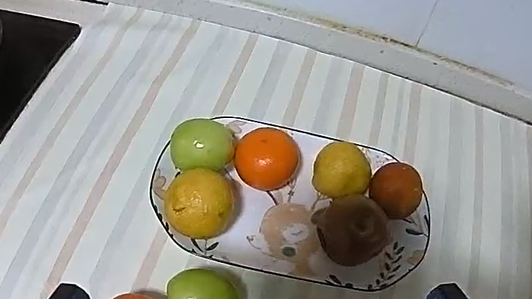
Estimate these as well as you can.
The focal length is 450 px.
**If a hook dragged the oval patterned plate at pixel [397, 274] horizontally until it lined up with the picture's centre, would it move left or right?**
Left

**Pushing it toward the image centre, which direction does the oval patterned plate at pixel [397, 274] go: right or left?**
Left

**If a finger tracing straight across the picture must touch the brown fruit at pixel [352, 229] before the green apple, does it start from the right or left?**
Right

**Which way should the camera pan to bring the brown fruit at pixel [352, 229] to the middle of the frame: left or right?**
Right

